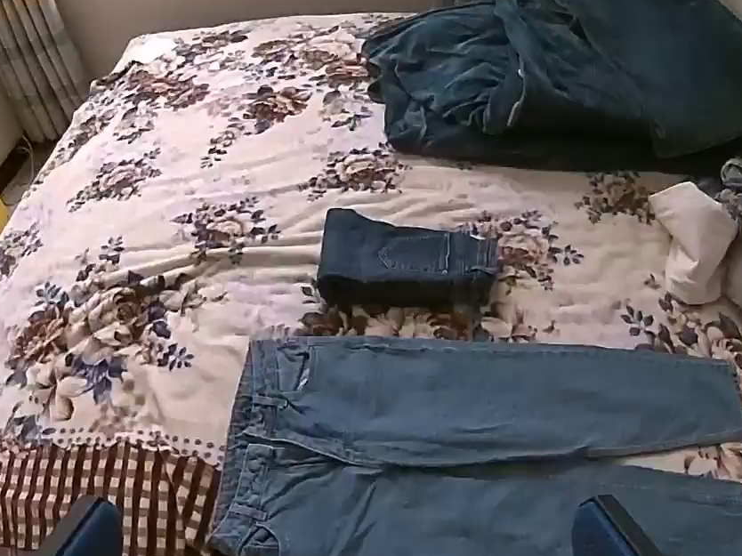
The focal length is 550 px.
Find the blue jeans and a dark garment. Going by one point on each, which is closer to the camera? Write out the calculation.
Blue jeans: pixel (388, 463), depth ≈ 80.6 cm
Dark garment: pixel (374, 262), depth ≈ 96.2 cm
Compare the depths: 80.6 < 96.2
Closer: blue jeans
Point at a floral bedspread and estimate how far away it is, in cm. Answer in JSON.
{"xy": [165, 234], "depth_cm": 116.7}
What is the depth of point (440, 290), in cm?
96.6
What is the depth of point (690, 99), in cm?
102.0
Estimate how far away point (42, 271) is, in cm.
115.1
